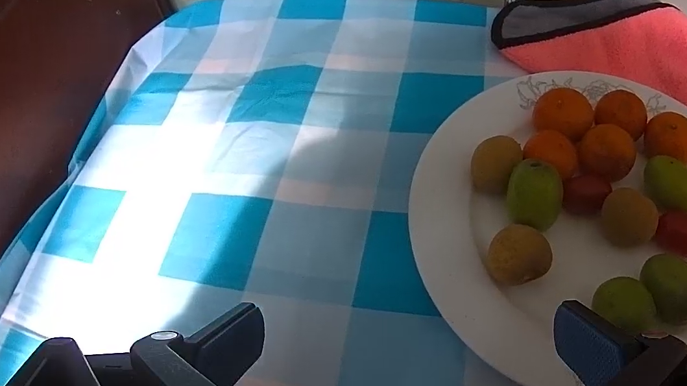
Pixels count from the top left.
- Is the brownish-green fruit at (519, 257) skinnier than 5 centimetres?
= yes
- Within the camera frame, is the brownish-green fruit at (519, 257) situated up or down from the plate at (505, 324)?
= up
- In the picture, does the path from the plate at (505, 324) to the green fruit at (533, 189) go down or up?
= up
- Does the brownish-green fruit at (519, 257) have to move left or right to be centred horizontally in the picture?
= left
